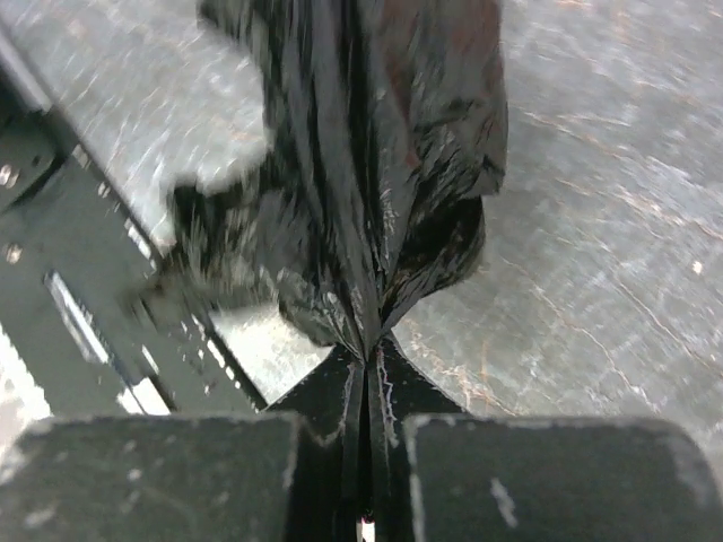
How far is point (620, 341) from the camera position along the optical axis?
0.24 metres

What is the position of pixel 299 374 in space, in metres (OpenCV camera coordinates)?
(-0.035, 0.059, 0.281)

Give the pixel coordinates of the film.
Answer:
[371,169]

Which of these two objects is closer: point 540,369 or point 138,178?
point 540,369

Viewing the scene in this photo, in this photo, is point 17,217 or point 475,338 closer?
point 475,338

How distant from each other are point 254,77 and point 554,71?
18.0 centimetres

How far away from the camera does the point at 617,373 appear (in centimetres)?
24.1

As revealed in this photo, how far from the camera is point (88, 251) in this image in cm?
32.1

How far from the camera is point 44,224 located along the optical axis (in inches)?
13.07

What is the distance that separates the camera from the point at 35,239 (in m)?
0.33

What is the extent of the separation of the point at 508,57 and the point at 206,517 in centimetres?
29.3

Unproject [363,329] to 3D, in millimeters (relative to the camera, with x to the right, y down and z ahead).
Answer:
(1, 14, 120)

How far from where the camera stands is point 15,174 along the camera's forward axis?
1.100 feet

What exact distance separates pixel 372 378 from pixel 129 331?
25.8 centimetres

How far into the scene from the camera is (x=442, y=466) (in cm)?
3.2

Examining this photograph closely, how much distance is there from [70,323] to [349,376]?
28.8 cm

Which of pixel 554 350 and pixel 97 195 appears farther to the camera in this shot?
pixel 97 195

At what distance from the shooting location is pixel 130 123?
32.8 centimetres
